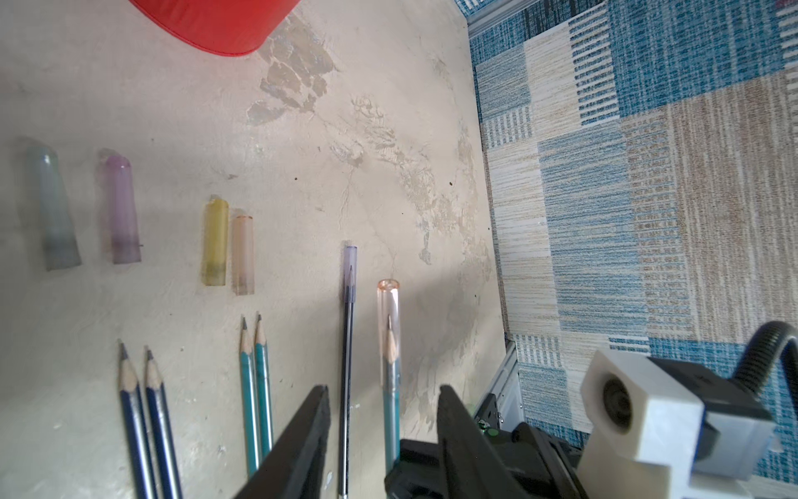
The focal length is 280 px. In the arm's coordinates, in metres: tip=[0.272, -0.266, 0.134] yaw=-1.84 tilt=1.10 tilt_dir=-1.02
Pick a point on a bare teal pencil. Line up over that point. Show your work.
Bare teal pencil: pixel (247, 373)
Going straight down, the gripper lands at: (226, 364)
Offset right in the picture ≈ 0.013 m
Offset up in the picture ≈ -0.007 m
Picture right, in the arm's axes = (cos(yaw), sin(yaw)) = (cos(-1.84), sin(-1.84)) = (-0.266, -0.964)
Picture up, in the arm's axes = (-sin(yaw), cos(yaw)) = (0.964, -0.266)
Move = offset right × picture right + offset up × picture up = 0.013 × (-0.266, -0.964) + (-0.007) × (0.964, -0.266) = (-0.010, -0.011) m
Goal = tip + move = (0.272, -0.266) + (-0.010, -0.011) = (0.262, -0.277) m
Length of the move = √((-0.010)² + (-0.011)²) = 0.015 m
Already lined up (within 0.02 m)? 0.015 < 0.02, so yes
